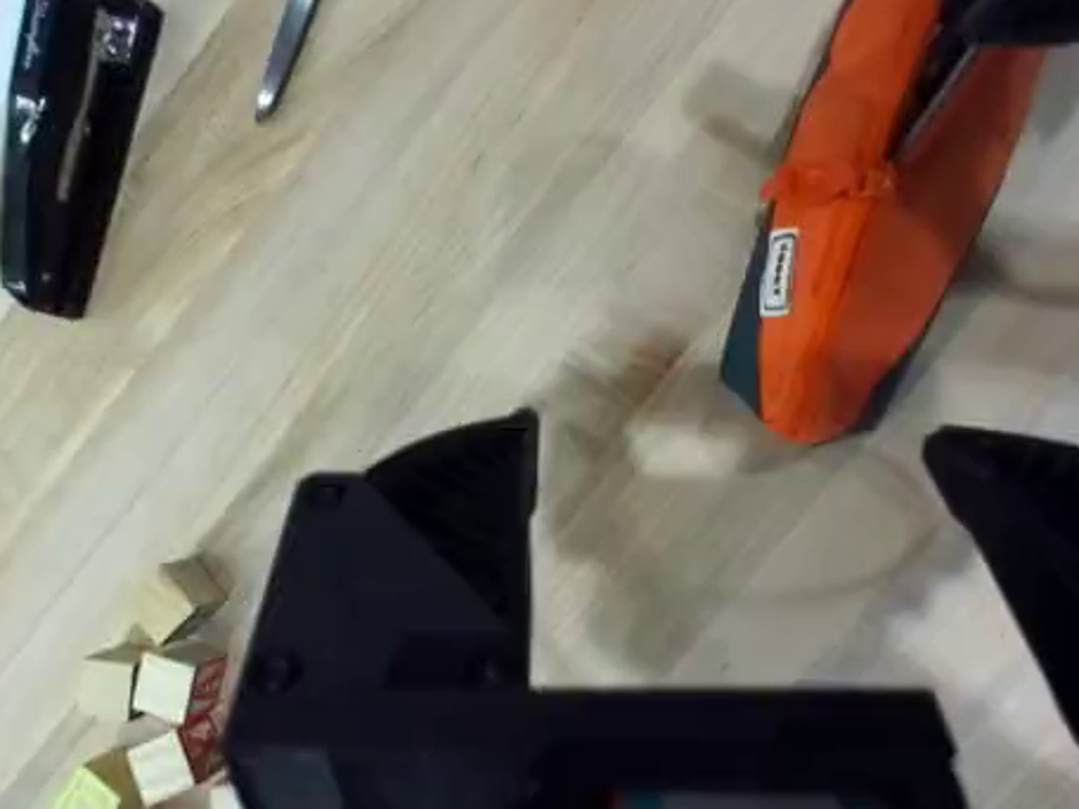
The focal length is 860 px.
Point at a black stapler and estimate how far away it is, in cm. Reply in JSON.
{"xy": [86, 48], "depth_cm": 46.2}
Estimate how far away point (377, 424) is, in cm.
45.0
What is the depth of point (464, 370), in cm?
44.3
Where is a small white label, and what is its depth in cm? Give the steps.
Pixel: (786, 237)
Opposite edges: (774, 316), (783, 229)
Size in the image = √((783 − 774)² + (316 − 229)²) = 87 px
True size ≈ 3.6 cm
Distance = focal length × true size ÷ size in the image = 860 × 3.6 ÷ 87 = 35.6 cm
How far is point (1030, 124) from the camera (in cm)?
39.7
